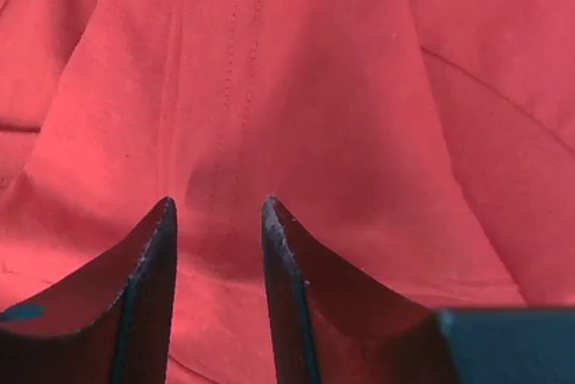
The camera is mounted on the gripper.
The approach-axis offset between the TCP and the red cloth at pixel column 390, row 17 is 0.034m.
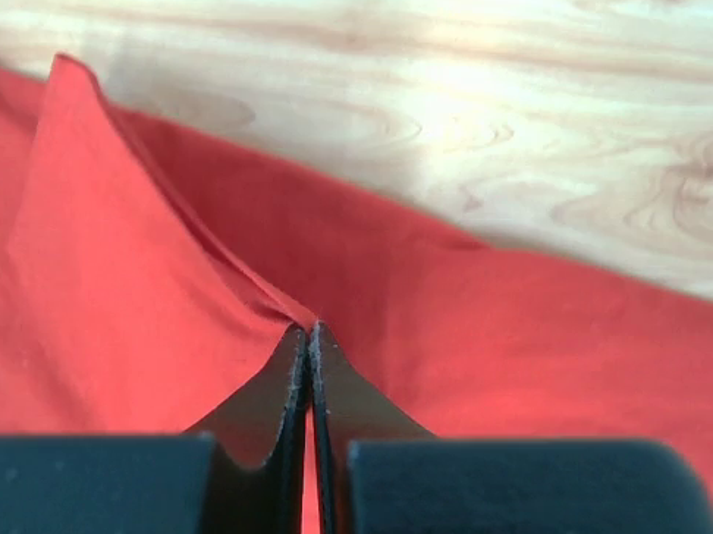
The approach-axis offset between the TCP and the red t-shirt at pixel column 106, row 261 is 0.058m.
